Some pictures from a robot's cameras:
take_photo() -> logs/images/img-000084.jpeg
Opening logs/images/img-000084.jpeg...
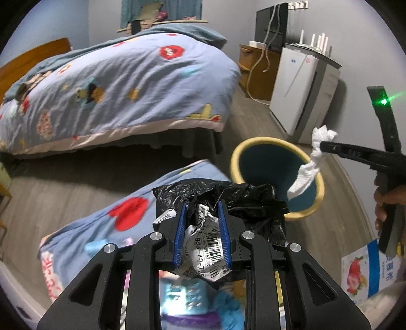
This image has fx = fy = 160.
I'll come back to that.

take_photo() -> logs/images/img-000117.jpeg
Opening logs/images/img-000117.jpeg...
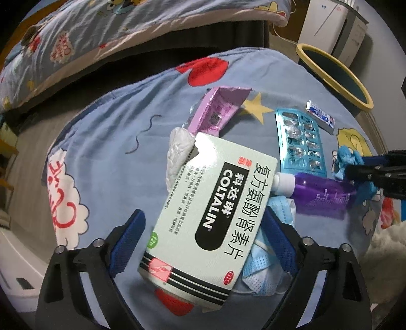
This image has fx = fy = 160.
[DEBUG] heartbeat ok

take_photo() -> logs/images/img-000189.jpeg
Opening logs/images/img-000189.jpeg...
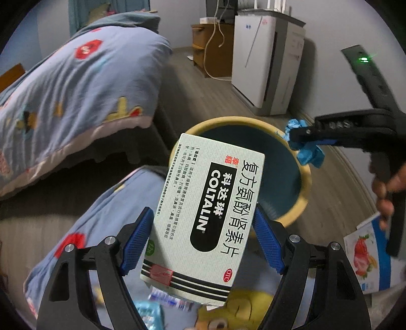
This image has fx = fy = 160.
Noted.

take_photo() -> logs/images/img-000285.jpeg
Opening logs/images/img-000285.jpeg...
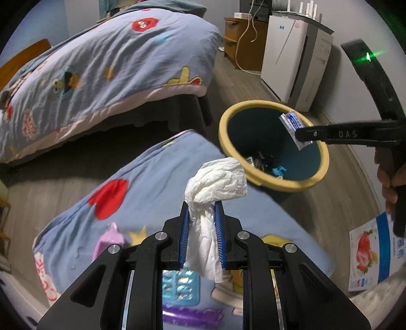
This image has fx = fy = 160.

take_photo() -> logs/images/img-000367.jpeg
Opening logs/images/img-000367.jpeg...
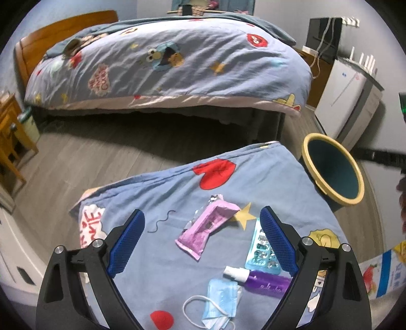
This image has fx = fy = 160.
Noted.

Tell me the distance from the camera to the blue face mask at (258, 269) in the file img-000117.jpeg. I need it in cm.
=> 9.7
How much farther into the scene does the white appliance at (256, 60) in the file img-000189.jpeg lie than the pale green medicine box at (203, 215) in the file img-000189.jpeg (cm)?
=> 51.9
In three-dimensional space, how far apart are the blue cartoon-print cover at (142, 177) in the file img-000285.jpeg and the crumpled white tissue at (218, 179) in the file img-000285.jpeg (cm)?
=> 20.3
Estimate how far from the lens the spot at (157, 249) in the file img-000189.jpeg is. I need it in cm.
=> 9.6
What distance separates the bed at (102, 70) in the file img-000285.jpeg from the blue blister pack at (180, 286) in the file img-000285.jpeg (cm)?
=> 52.7
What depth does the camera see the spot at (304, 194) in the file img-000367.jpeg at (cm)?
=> 29.4
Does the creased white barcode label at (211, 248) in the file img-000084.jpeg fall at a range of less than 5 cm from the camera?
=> nope
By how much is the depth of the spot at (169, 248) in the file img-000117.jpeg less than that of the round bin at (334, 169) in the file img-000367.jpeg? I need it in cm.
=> 32.5
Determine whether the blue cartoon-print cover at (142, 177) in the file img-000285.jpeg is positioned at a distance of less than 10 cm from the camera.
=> nope
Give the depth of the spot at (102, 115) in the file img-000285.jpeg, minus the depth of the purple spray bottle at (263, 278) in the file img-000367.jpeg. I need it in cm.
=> 18.8
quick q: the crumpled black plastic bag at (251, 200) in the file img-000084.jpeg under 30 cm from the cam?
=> yep
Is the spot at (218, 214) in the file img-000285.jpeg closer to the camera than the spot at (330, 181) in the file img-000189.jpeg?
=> yep
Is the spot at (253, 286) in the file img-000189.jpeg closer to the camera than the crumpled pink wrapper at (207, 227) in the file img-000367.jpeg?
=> yep
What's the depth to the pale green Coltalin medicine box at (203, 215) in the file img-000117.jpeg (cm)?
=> 10.4
